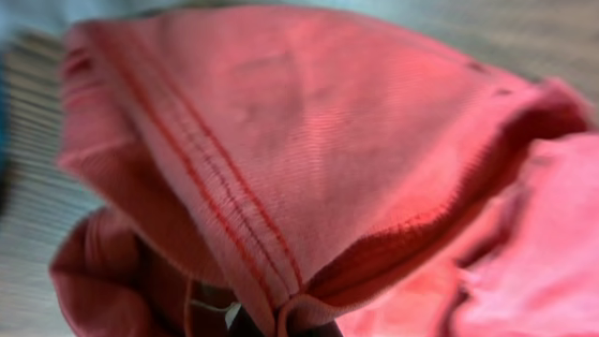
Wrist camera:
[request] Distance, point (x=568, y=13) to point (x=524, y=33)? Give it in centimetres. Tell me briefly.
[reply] It's about 2.7 cm.
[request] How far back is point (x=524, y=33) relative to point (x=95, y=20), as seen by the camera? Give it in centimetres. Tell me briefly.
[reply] Something like 6.0 cm.
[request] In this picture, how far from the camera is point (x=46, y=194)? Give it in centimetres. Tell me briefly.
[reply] It's roughly 16.1 cm from the lens.
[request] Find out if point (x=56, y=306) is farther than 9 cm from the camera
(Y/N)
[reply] Y.
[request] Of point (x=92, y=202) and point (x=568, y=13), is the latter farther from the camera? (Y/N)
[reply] Y.
